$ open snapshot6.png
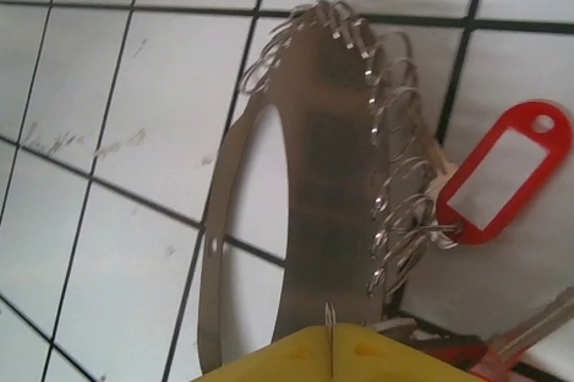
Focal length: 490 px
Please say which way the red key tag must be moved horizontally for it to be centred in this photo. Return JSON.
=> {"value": "left"}
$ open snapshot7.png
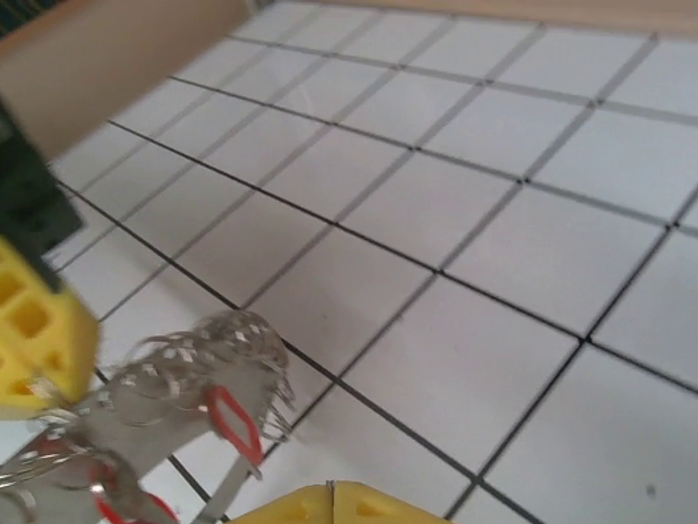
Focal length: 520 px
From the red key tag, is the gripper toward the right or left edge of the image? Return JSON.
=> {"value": "right"}
